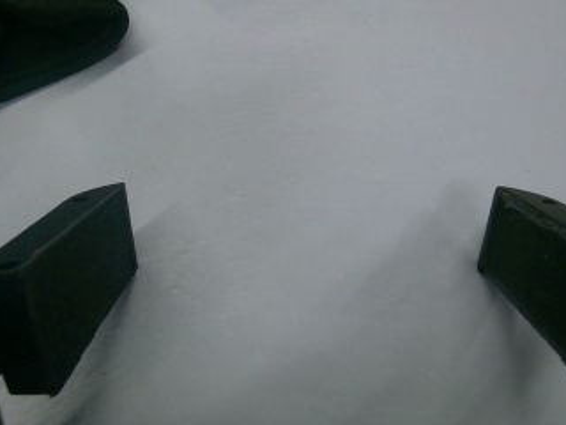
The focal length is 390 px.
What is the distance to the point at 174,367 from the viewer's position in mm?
91

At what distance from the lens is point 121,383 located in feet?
0.293

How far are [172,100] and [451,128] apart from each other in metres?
0.089

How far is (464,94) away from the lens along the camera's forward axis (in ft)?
0.415

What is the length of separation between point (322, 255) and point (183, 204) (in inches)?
1.63

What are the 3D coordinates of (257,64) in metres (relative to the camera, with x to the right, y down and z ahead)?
(-0.009, -0.050, 0.130)

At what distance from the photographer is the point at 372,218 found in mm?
108

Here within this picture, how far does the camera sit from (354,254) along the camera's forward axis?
0.339 feet

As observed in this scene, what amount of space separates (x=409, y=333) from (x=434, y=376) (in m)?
0.011

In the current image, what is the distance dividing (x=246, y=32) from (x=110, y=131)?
0.059 metres

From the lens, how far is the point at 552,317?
0.070 metres

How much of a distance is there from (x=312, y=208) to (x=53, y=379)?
0.071 metres

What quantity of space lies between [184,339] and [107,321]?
0.066 feet

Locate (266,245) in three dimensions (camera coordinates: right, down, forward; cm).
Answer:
(-0.5, 0.9, 10.4)

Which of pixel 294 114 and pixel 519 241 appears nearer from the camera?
pixel 519 241

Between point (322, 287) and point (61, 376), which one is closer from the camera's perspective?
point (61, 376)

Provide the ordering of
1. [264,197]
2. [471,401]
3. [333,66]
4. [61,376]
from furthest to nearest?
[333,66]
[264,197]
[471,401]
[61,376]

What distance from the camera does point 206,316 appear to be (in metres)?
0.096

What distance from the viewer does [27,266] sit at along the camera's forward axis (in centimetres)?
5.9

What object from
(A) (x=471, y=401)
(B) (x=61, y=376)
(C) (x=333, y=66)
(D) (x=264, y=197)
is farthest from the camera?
(C) (x=333, y=66)

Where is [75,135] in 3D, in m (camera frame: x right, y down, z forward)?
(-0.063, -0.023, 0.116)

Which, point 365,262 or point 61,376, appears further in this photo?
point 365,262

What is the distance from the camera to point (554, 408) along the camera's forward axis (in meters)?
0.089
